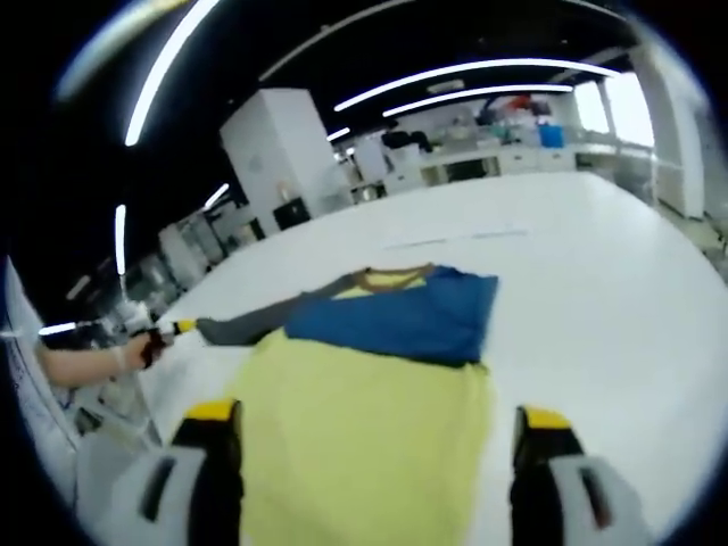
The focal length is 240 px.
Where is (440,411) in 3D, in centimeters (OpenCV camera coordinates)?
(5.5, 9.8, 17.8)

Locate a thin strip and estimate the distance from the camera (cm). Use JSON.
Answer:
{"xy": [496, 234], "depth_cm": 40.4}

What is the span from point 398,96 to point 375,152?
401.6 cm

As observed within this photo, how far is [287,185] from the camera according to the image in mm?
2543

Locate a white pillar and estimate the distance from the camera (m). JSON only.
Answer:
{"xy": [284, 154], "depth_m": 2.304}

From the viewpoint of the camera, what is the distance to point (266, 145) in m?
2.281

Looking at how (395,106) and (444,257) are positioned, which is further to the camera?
(395,106)

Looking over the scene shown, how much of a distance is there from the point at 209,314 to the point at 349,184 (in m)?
2.282

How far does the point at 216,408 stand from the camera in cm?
8.0

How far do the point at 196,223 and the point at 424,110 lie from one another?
6.220 m

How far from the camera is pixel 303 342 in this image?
330 millimetres

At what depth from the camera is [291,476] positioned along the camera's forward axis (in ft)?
0.529

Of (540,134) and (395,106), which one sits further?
(395,106)

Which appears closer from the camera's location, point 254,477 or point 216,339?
point 254,477

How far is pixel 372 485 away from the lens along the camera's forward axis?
0.140 metres

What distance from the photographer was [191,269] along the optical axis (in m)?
4.296

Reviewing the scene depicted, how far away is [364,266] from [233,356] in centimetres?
31.1

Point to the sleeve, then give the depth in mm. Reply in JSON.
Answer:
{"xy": [245, 329], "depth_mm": 438}

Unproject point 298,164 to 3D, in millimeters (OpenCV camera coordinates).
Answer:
(-917, -1570, 2461)

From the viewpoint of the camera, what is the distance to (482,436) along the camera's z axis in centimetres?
14.4
